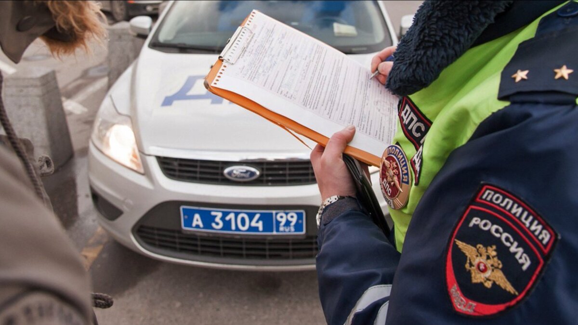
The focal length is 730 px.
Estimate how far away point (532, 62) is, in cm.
73.9
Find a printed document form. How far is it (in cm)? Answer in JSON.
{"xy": [309, 84], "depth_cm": 107.4}
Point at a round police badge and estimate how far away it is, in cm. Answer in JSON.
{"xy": [395, 177], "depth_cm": 89.1}
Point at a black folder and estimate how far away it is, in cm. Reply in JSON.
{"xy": [366, 193], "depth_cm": 100.0}
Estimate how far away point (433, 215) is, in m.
0.775
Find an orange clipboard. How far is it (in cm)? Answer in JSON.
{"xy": [278, 117], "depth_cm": 101.1}
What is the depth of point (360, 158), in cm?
101.3
